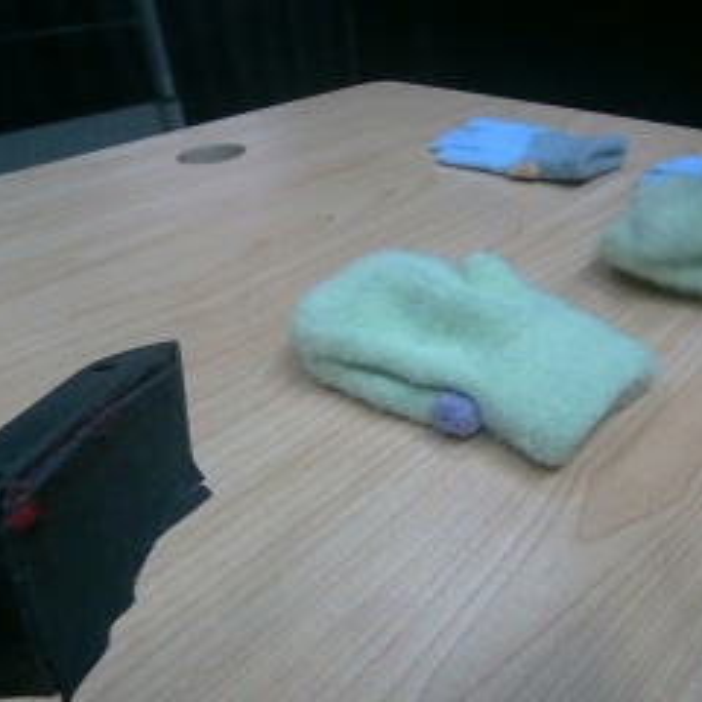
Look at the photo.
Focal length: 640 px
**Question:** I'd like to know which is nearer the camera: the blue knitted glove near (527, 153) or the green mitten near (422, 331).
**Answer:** The green mitten, I think.

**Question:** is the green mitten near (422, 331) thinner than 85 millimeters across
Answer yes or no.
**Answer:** No.

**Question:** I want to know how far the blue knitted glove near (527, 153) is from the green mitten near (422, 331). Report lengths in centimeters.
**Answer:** About 22.4 centimeters apart.

